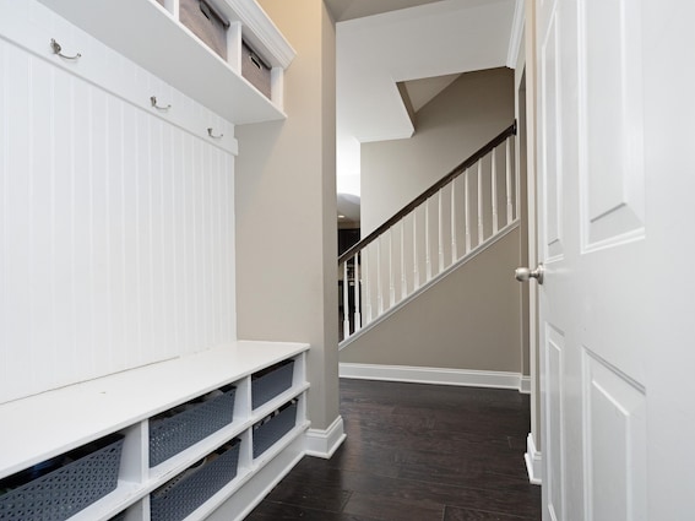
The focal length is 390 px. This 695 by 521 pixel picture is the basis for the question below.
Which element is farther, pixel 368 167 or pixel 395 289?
pixel 368 167

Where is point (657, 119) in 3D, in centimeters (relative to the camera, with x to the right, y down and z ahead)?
(32, -14, 41)

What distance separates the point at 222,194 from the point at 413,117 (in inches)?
122

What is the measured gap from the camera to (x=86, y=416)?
3.22 ft

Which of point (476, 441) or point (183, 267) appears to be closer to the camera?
point (183, 267)

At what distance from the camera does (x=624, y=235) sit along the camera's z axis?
0.52 metres

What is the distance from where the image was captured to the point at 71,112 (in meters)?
1.26

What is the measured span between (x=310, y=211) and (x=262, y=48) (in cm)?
81

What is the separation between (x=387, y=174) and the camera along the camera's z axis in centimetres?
472

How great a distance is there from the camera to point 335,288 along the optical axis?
2204 millimetres

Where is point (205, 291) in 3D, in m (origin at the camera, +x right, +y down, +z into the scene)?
(-0.69, 0.15, 1.88)

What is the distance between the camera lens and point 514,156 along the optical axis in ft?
11.2

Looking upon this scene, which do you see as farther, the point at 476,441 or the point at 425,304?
the point at 425,304

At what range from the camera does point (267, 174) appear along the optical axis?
208 cm

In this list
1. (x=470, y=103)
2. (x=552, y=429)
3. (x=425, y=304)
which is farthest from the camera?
(x=470, y=103)

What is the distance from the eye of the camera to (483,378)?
317cm

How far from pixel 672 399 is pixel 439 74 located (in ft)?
11.2

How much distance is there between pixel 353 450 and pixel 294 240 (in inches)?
44.7

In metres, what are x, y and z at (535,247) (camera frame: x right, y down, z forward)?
(0.84, -0.06, 1.76)

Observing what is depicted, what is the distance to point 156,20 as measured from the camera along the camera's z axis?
123 centimetres

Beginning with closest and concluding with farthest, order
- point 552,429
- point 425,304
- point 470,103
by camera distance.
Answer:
point 552,429 → point 425,304 → point 470,103

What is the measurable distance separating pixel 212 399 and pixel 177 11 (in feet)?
4.32

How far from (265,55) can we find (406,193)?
2946 mm
